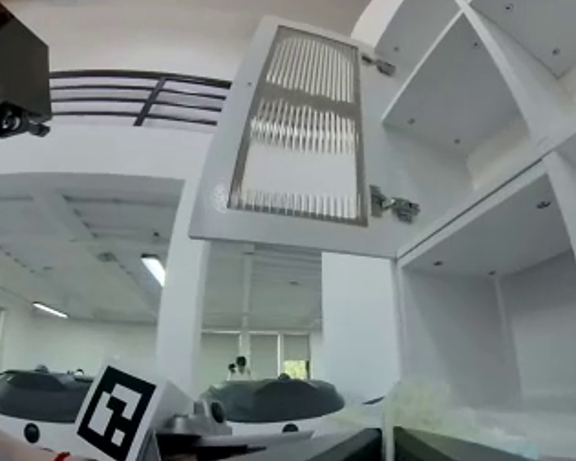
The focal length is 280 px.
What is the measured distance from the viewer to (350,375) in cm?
110.2

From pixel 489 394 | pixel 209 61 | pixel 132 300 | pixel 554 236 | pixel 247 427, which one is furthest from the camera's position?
pixel 132 300

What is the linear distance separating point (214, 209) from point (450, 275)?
379mm

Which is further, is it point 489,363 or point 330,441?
point 489,363

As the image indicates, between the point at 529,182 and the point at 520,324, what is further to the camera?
the point at 520,324

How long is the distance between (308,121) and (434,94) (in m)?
0.246

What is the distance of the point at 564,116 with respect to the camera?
0.225 m

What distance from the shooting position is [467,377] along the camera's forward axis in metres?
0.319

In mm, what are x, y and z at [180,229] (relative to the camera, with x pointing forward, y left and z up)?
(1830, 683, 19)

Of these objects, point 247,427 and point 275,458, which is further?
point 247,427

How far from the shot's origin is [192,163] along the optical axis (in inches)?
81.29

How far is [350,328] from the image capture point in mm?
1186

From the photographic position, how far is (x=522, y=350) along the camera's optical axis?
33.1 centimetres

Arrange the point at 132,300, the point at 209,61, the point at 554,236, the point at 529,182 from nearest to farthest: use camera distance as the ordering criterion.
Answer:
the point at 529,182
the point at 554,236
the point at 209,61
the point at 132,300

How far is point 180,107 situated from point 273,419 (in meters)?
2.628

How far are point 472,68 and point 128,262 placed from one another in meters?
3.953

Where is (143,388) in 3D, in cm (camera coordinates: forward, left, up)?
(16.6, 10.2, -9.6)

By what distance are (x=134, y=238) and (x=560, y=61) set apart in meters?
3.557

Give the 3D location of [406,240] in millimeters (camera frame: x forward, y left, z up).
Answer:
(426, -192, -12)

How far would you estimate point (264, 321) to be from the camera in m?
5.165

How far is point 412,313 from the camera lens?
0.358m

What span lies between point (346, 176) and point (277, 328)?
207.14 inches

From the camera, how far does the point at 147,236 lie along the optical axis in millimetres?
3091
